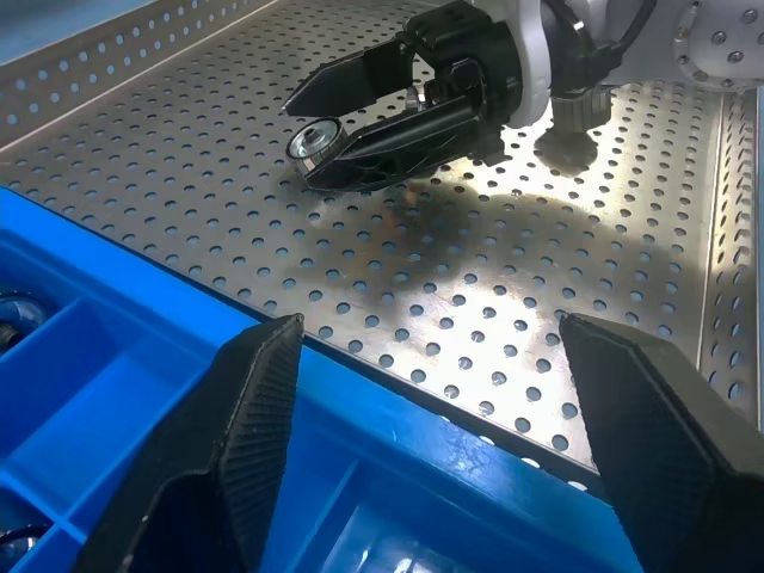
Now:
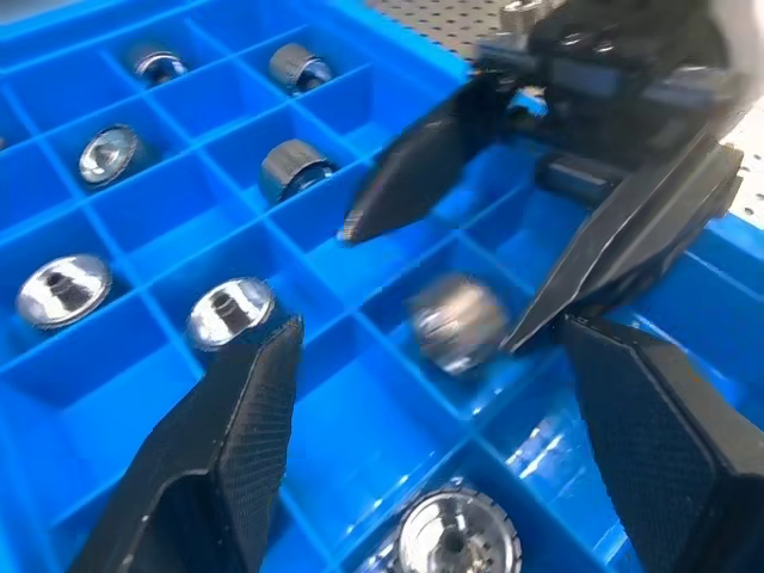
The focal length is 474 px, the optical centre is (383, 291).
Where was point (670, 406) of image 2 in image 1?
on the gripper
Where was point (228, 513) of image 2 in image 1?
on the gripper
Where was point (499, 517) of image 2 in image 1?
out of view
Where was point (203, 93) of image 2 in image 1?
out of view
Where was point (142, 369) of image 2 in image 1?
out of view
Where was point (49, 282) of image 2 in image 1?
out of view
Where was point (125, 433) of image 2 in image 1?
out of view
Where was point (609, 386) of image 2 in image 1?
on the gripper
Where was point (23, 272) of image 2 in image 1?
out of view
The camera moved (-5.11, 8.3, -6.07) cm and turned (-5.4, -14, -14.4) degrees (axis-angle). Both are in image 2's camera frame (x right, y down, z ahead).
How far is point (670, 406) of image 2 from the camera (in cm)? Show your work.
In image 1: it moves with the camera, so can't triangulate
Depth by eye ≈ 6.8 cm
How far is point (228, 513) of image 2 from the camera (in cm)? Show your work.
In image 1: it moves with the camera, so can't triangulate
Depth by eye ≈ 6.4 cm
